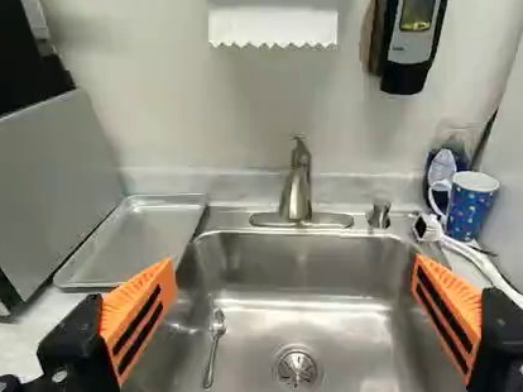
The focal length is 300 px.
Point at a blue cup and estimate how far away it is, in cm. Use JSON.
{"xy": [474, 189], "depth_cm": 61.4}
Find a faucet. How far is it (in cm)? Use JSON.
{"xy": [294, 213], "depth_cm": 49.6}
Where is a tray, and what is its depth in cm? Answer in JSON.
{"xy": [148, 229], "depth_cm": 73.3}
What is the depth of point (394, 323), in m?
0.721
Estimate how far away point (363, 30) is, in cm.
63.1
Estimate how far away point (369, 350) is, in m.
0.680
